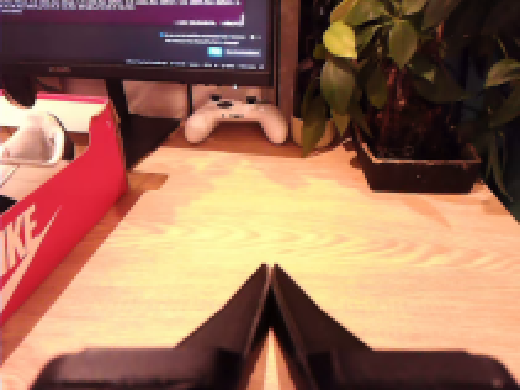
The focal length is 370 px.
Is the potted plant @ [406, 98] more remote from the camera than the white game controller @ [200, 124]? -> No.
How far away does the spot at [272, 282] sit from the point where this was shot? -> 11.4 cm.
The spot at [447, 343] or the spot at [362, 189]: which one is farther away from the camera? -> The spot at [362, 189].
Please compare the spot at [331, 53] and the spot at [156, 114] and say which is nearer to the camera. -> The spot at [331, 53].
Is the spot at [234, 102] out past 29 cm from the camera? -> Yes.
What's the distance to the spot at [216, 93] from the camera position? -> 60.6 cm.
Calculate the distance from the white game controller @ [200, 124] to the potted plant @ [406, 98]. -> 29.6 cm.
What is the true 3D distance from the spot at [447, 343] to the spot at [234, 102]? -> 44.3 cm.
